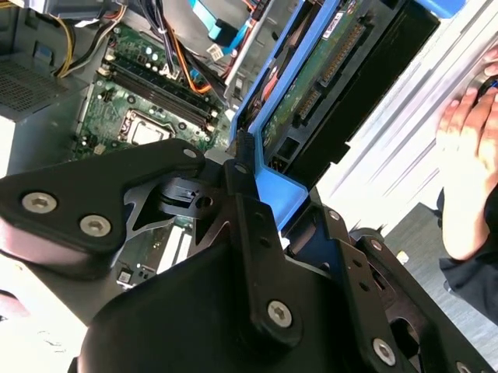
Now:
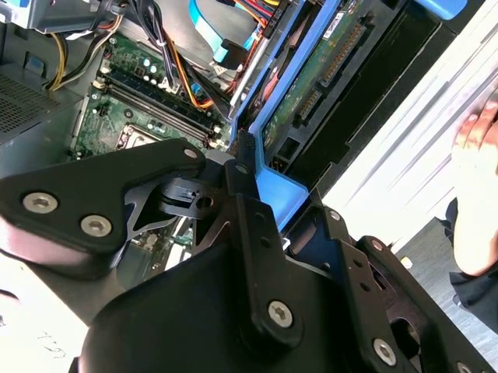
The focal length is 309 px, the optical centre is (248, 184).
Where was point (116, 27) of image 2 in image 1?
[120, 17]
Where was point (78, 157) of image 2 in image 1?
[84, 141]
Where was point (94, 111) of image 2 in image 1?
[99, 97]
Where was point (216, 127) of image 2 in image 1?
[214, 112]
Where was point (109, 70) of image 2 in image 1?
[113, 57]
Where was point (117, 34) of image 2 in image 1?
[121, 24]
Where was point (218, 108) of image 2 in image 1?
[215, 92]
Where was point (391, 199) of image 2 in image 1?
[379, 183]
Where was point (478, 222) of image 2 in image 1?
[462, 205]
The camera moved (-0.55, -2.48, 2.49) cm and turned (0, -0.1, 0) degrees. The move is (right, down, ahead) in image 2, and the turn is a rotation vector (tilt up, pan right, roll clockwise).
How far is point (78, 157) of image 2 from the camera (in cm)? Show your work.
In image 1: (84, 141)
Lens distortion: small
Without the rotation = (84, 141) rotated by (0, 0.1, 0) degrees = (85, 141)
Parallax in y = 141 − 157 = -16 px
Pixels from centre = 141 − 184 = -43 px
Depth = (focal length × move down − pixels from centre × move ahead) ÷ parallax = (309 × (-2.48) − (-43) × 2.49) ÷ (-16) = (-766.32 − (-107.07)) ÷ (-16) = -659.25 ÷ (-16) = 41.2 cm
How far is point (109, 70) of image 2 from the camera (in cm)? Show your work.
In image 1: (113, 57)
Lens distortion: small
Without the rotation = (113, 57) rotated by (0, 0.1, 0) degrees = (114, 57)
Parallax in y = 57 − 70 = -13 px
Pixels from centre = 57 − 184 = -127 px
Depth = (focal length × move down − pixels from centre × move ahead) ÷ parallax = (309 × (-2.48) − (-127) × 2.49) ÷ (-13) = (-766.32 − (-316.23)) ÷ (-13) = -450.09 ÷ (-13) = 34.6 cm
